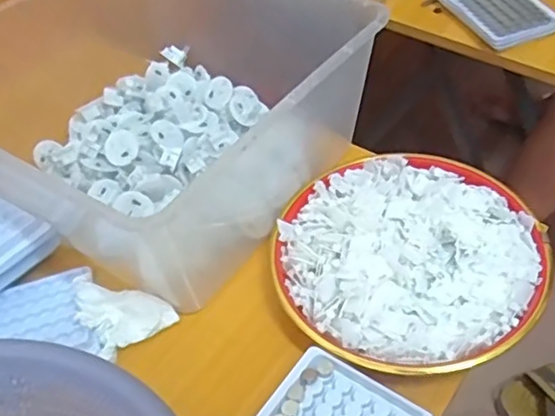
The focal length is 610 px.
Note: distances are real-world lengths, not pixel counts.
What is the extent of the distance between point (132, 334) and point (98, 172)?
17.2 centimetres

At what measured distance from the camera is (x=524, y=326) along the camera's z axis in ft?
1.41

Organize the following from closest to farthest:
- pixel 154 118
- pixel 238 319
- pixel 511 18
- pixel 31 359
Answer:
pixel 31 359 → pixel 238 319 → pixel 154 118 → pixel 511 18

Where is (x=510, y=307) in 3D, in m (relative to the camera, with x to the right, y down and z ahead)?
(0.173, 0.074, 0.438)

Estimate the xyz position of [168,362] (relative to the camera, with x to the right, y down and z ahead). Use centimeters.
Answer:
(-8.3, 11.9, 47.9)

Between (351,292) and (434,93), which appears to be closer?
(351,292)

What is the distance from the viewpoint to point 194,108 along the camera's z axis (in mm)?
607

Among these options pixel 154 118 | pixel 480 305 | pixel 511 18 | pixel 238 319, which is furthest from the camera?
pixel 511 18

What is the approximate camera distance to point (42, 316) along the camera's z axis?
48.9cm

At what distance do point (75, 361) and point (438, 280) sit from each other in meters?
0.27

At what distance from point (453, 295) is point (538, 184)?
1.571ft

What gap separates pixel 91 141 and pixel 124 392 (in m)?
0.31

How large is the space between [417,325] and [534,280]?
9.8cm

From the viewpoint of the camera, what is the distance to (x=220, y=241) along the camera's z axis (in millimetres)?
521

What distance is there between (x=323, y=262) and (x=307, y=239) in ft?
0.09

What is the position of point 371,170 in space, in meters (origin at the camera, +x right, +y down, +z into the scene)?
(0.084, -0.034, 0.543)

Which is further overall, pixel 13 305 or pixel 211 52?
pixel 211 52

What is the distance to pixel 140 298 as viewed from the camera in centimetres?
49.0

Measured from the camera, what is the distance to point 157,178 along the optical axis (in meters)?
0.54

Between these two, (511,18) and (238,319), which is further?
(511,18)

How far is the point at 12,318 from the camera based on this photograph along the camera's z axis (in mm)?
491

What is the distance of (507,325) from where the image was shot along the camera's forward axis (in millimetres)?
432

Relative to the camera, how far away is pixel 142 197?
0.53m
